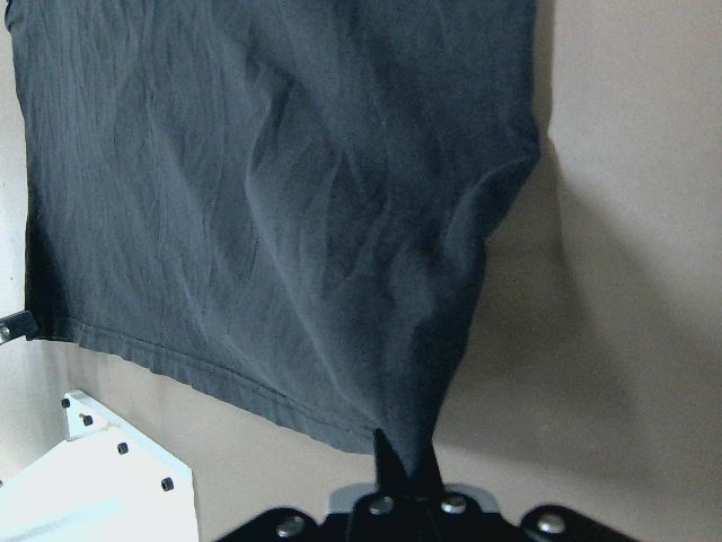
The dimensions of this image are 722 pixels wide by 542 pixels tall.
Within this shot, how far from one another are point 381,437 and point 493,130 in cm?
10.9

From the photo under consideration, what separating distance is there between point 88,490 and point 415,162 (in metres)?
0.412

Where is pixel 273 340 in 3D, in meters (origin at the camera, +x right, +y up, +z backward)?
(-0.048, -0.038, -0.280)

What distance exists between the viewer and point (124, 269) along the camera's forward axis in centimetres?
41.1

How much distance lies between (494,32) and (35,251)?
540 millimetres

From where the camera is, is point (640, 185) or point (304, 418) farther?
point (304, 418)

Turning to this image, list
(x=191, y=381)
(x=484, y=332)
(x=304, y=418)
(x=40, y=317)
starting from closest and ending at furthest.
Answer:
(x=484, y=332) < (x=304, y=418) < (x=191, y=381) < (x=40, y=317)

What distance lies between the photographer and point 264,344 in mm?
286

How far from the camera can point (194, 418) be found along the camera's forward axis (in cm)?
39.3

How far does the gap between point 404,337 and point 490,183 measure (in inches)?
2.37

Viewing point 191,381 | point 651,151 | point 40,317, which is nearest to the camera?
point 651,151

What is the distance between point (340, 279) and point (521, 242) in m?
0.068

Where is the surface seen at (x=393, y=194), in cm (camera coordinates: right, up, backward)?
(1.2, 2.8, -19.9)

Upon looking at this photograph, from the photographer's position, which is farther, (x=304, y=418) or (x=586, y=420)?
(x=304, y=418)

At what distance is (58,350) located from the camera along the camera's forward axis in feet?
1.904

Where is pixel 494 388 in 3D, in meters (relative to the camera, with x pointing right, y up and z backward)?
(0.052, -0.047, -0.206)

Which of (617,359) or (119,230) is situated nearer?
(617,359)

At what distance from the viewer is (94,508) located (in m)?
0.426

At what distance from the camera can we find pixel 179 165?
316 millimetres

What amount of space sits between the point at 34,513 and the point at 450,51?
0.454m

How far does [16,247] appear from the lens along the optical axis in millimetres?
603

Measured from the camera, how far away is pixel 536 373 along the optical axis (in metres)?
0.193

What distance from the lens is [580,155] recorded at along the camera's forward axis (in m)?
0.169
